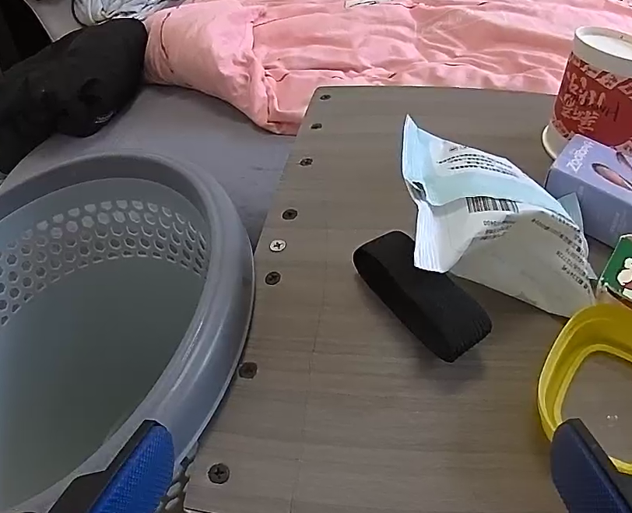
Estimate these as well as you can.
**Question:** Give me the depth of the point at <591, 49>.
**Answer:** Approximately 0.211 m.

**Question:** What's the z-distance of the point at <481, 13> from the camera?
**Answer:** Approximately 0.637 m.

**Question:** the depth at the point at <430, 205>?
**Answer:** Approximately 0.173 m.

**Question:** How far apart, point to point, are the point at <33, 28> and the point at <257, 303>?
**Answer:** Approximately 1.558 m.

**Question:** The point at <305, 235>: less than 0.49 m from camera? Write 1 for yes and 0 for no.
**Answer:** 1

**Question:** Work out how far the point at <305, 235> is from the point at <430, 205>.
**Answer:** Approximately 0.091 m.

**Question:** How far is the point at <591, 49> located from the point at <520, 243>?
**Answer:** Approximately 0.130 m.

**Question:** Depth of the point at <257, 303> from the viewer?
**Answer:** Approximately 0.223 m.

